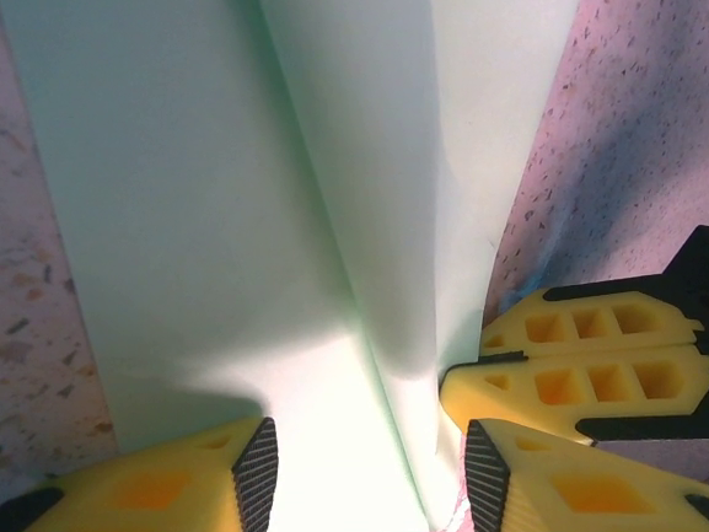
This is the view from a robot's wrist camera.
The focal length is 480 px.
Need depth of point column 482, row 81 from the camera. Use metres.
0.090 m.

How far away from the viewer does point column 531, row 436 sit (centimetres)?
7.8 cm.

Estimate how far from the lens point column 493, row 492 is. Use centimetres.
7.4 cm.

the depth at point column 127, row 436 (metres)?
0.073 m.

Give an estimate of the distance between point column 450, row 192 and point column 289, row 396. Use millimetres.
53 mm.

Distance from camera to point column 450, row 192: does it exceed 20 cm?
No.

